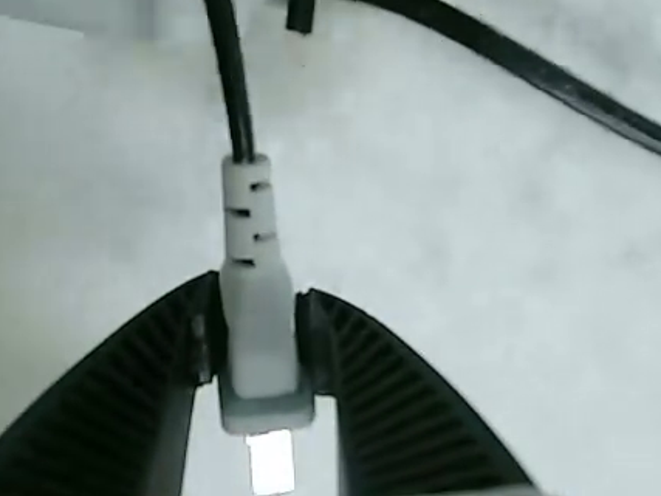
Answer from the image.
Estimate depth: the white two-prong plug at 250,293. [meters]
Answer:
about 0.122 meters
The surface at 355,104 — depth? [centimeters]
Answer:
about 14.7 centimeters
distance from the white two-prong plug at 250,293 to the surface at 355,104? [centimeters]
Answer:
about 5.0 centimeters
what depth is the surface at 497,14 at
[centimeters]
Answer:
about 13.5 centimeters
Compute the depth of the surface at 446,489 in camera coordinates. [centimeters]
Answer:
about 8.6 centimeters
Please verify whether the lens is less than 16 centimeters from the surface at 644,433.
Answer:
no
